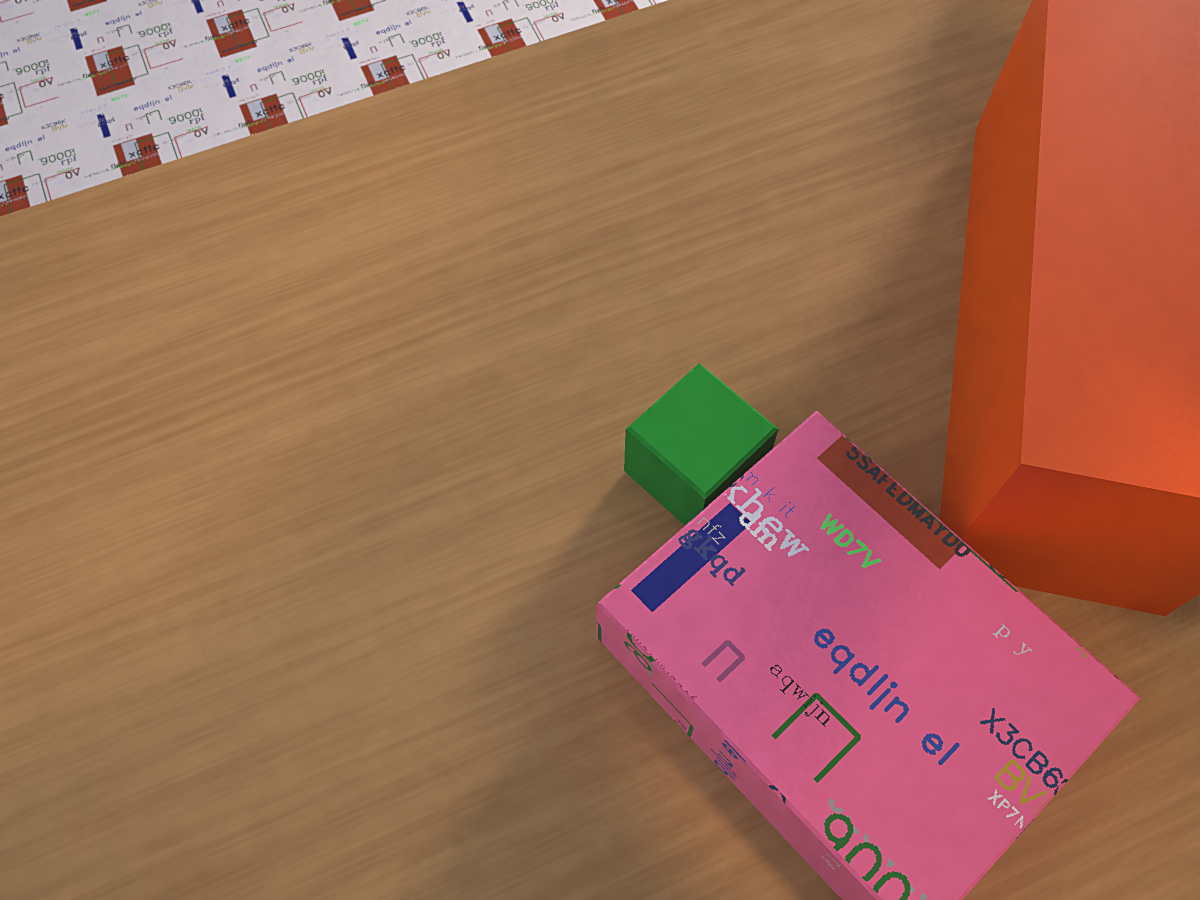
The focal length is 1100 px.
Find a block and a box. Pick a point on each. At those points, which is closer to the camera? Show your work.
Block: at (695, 443), depth ≈ 26.4 cm
Box: at (861, 672), depth ≈ 23.8 cm
Comparison: 23.8 < 26.4
Closer to the camera: box
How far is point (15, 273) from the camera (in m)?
0.32
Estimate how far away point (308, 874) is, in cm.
24.7
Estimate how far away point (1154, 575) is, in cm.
25.2
